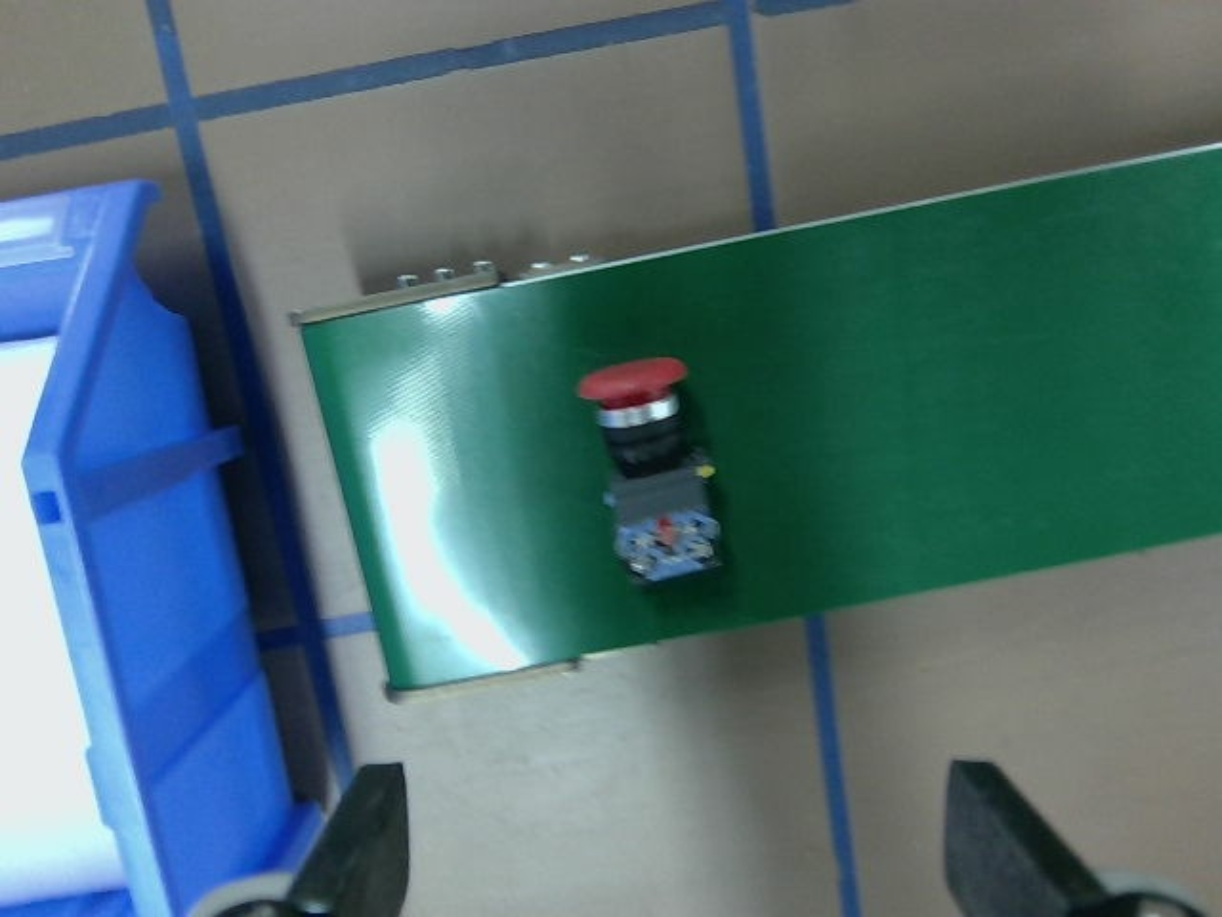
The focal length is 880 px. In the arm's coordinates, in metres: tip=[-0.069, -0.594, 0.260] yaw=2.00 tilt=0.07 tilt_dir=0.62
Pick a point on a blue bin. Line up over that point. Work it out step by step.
Blue bin: pixel (125, 453)
Where the gripper would land: (643, 533)
Gap right in the picture ≈ -0.183 m
Gap up in the picture ≈ 0.034 m
Picture right, in the arm's axes = (cos(yaw), sin(yaw)) = (cos(2.00), sin(2.00)) = (-0.416, 0.909)
Picture up, in the arm's axes = (-sin(yaw), cos(yaw)) = (-0.909, -0.416)
Move = gap right × picture right + gap up × picture up = -0.183 × (-0.416, 0.909) + 0.034 × (-0.909, -0.416) = (0.045, -0.180) m
Target = tip + move = (-0.069, -0.594) + (0.045, -0.180) = (-0.024, -0.774) m
Distance to move = √(0.045² + (-0.180)²) = 0.186 m
Lined up before moving (within 0.02 m)? 0.186 ≥ 0.02, so no
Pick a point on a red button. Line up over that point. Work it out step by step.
Red button: pixel (634, 383)
Where the gripper would land: (643, 533)
Gap right in the picture ≈ -0.003 m
Gap up in the picture ≈ 0.056 m
Picture right, in the arm's axes = (cos(yaw), sin(yaw)) = (cos(2.00), sin(2.00)) = (-0.416, 0.909)
Picture up, in the arm's axes = (-sin(yaw), cos(yaw)) = (-0.909, -0.416)
Move = gap right × picture right + gap up × picture up = -0.003 × (-0.416, 0.909) + 0.056 × (-0.909, -0.416) = (-0.050, -0.026) m
Target = tip + move = (-0.069, -0.594) + (-0.050, -0.026) = (-0.119, -0.620) m
Distance to move = √((-0.050)² + (-0.026)²) = 0.056 m
Lined up before moving (within 0.02 m)? 0.056 ≥ 0.02, so no
